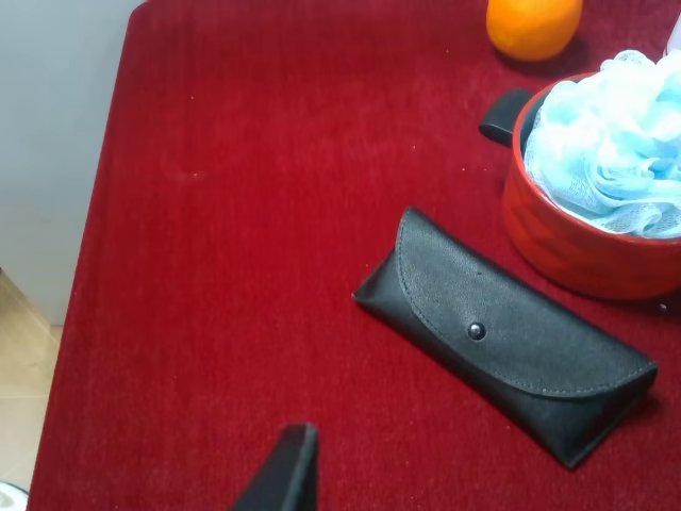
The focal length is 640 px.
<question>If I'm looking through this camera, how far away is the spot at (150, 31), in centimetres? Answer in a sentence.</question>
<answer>The depth of the spot at (150, 31) is 58.3 cm.</answer>
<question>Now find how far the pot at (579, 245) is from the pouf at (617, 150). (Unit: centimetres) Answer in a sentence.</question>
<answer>The vector from the pouf at (617, 150) to the pot at (579, 245) has a length of 5.6 cm.</answer>
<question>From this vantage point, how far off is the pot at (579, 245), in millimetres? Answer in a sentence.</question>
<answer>The pot at (579, 245) appears at a camera distance of 370 mm.</answer>
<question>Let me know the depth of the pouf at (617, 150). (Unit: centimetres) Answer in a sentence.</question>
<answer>From where the picture was taken, the pouf at (617, 150) is about 34.7 cm away.</answer>
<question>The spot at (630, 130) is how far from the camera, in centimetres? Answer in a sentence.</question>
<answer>The camera is separated from the spot at (630, 130) by 34.4 cm.</answer>
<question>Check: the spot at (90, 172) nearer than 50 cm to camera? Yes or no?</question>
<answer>No.</answer>
